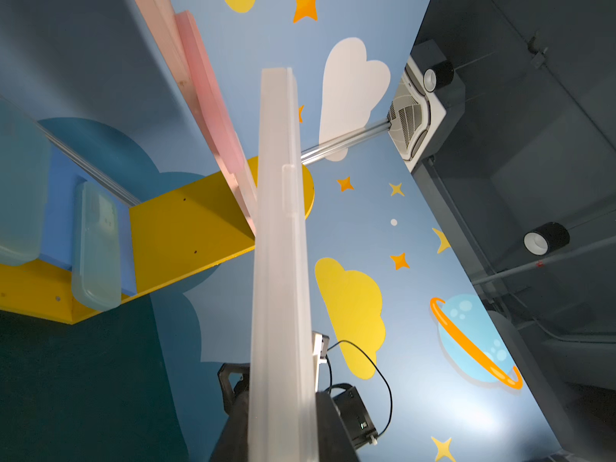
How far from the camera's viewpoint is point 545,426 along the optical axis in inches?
27.47

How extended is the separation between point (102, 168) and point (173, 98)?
0.26m

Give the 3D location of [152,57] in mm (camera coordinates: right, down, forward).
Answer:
(-288, -296, 481)

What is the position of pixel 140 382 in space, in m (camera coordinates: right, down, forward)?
(-0.411, 0.347, 0.579)

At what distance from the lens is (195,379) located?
730mm

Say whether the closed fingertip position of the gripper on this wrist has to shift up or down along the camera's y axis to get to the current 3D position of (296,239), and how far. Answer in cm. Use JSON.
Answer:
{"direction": "up", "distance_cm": 5.4}

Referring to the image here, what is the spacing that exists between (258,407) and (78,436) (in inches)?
22.44

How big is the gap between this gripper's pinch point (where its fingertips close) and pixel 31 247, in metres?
0.37

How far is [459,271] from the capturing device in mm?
828

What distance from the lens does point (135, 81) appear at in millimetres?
500

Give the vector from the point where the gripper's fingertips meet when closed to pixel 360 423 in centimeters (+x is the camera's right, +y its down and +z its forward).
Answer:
(7.9, 19.2, 25.5)

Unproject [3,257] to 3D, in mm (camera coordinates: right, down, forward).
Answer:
(-320, 25, 247)

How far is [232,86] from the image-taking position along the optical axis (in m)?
0.60

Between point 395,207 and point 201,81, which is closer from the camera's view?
point 201,81

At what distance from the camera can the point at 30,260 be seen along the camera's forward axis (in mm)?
271

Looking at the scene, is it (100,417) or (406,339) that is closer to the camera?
(100,417)

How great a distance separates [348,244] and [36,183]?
2.408 ft

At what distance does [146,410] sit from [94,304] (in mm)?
391

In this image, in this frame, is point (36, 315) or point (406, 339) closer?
point (36, 315)

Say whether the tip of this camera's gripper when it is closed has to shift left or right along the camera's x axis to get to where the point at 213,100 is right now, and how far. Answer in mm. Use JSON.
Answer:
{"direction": "left", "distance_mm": 83}

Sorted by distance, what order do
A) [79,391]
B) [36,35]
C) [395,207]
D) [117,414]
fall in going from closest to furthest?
[36,35], [79,391], [117,414], [395,207]

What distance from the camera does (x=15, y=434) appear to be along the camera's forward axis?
30.8 cm

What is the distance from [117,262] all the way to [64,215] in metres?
0.10

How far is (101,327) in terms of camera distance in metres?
0.53

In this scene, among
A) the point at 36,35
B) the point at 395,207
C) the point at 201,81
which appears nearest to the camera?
the point at 201,81

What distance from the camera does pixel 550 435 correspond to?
27.20 inches

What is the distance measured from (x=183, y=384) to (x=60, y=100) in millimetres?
704
